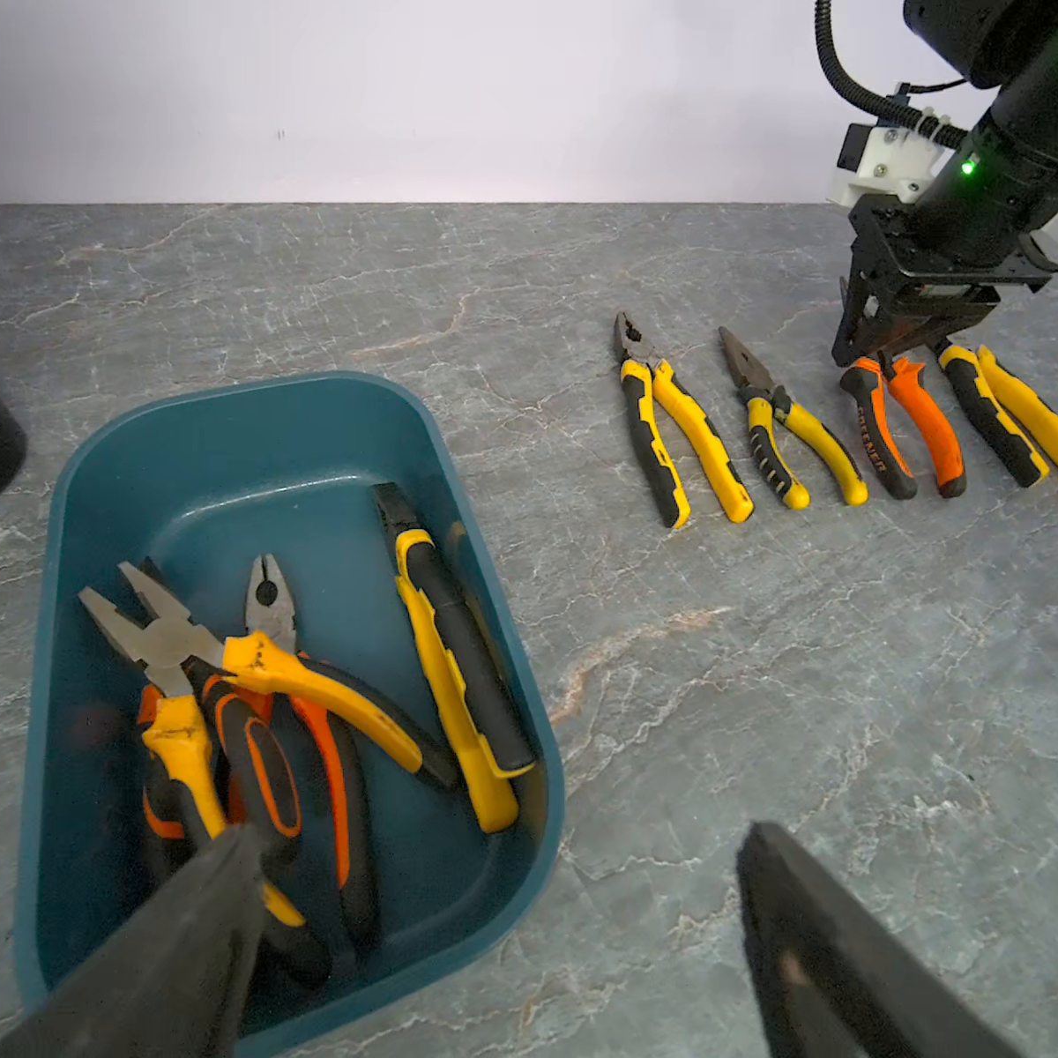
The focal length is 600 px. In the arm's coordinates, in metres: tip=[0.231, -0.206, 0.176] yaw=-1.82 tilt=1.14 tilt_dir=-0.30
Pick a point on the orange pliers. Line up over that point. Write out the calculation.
Orange pliers: at (936, 431)
Going straight down, the gripper lands at: (443, 948)
Gap right in the image ≈ 0.308 m
Gap up in the image ≈ 0.263 m
Image right, in the arm's axes = (cos(yaw), sin(yaw)) = (cos(-1.82), sin(-1.82)) = (-0.247, -0.969)
Image up, in the arm's axes = (-sin(yaw), cos(yaw)) = (0.969, -0.247)
Move = gap right × image right + gap up × image up = 0.308 × (-0.247, -0.969) + 0.263 × (0.969, -0.247) = (0.179, -0.363) m
New position = tip + move = (0.231, -0.206) + (0.179, -0.363) = (0.410, -0.569) m
Distance to move = √(0.179² + (-0.363)²) = 0.405 m
Lined up to begin with (within 0.02 m)? 0.405 ≥ 0.02, so no
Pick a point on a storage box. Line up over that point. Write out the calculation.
Storage box: at (275, 412)
Going straight down, the gripper lands at: (443, 948)
Gap right in the image ≈ -0.098 m
Gap up in the image ≈ 0.209 m
Image right, in the arm's axes = (cos(yaw), sin(yaw)) = (cos(-1.82), sin(-1.82)) = (-0.247, -0.969)
Image up, in the arm's axes = (-sin(yaw), cos(yaw)) = (0.969, -0.247)
Move = gap right × image right + gap up × image up = -0.098 × (-0.247, -0.969) + 0.209 × (0.969, -0.247) = (0.227, 0.043) m
New position = tip + move = (0.231, -0.206) + (0.227, 0.043) = (0.458, -0.163) m
Distance to move = √(0.227² + 0.043²) = 0.231 m
Lined up to begin with (within 0.02 m)? 0.231 ≥ 0.02, so no
